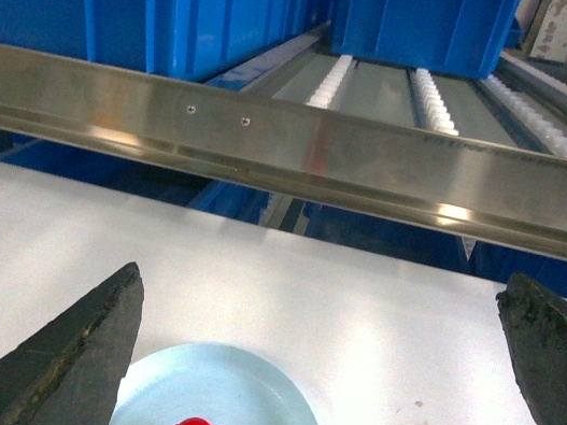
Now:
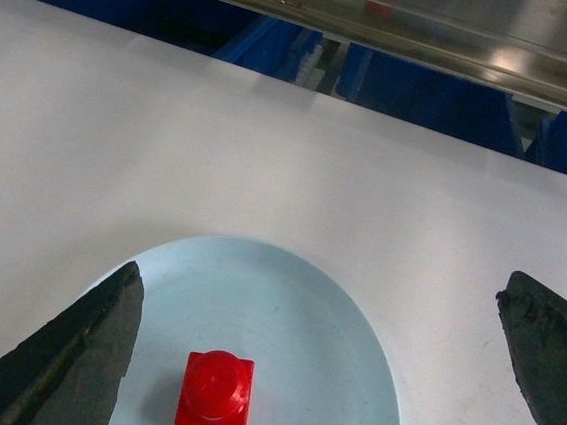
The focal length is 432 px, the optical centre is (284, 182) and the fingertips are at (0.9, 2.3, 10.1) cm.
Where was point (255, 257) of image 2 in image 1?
[221, 358]
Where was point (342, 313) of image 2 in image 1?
[286, 393]
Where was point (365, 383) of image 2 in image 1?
out of view
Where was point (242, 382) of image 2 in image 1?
out of view
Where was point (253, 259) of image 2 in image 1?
[220, 360]
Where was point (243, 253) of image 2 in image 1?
[212, 355]
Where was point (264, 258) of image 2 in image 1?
[228, 358]
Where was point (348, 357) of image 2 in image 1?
out of view
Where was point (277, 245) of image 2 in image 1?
[236, 346]
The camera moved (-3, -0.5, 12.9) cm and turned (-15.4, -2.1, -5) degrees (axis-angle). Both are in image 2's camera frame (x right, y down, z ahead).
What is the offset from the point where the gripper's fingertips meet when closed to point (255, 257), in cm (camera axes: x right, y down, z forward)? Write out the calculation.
Same point in image 1: (221, 358)
Lens distortion: small
With the camera's turn undone = (221, 358) rotated by (15.4, 2.1, 5) degrees = (232, 228)
Shift in y = 228 - 257 = -29 px
Pixels from centre = 228 - 182 = 46 px
Depth = (focal length * move down - pixels from centre * move ahead) / shift = (432 * (-0.5) - 46 * 12.9) / (-29) = (-216 - 593.4) / (-29) = -809.4 / (-29) = 27.9 cm
Right of the camera = (x - centre x) * depth / focal length = (255 - 284) * 27.9 / 432 = -1.9 cm
Down from the camera = (y - centre y) * depth / focal length = (257 - 182) * 27.9 / 432 = 4.8 cm
Offset = (right, down, depth) - fingertips = (-1.9, 4.8, 27.9) - (0.9, 2.3, 10.1) = (-2.8, 2.5, 17.8) cm
Between the fingers? no
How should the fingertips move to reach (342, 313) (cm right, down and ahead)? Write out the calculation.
Same point in image 1: (286, 393)
Lens distortion: small
With the camera's turn undone = (286, 393) rotated by (15.4, 2.1, 5) degrees = (289, 263)
Shift in x = 289 - 342 = -53 px
Pixels from centre = 289 - 284 = 5 px
Depth = (focal length * move right - pixels from centre * move ahead) / shift = (432 * (-3) - 5 * 12.9) / (-53) = (-1296 - 64.5) / (-53) = -1360.5 / (-53) = 25.7 cm
Right of the camera = (x - centre x) * depth / focal length = (342 - 284) * 25.7 / 432 = 3.5 cm
Down from the camera = (y - centre y) * depth / focal length = (313 - 182) * 25.7 / 432 = 7.8 cm
Offset = (right, down, depth) - fingertips = (3.5, 7.8, 25.7) - (0.9, 2.3, 10.1) = (2.6, 5.5, 15.6) cm
Between the fingers? no
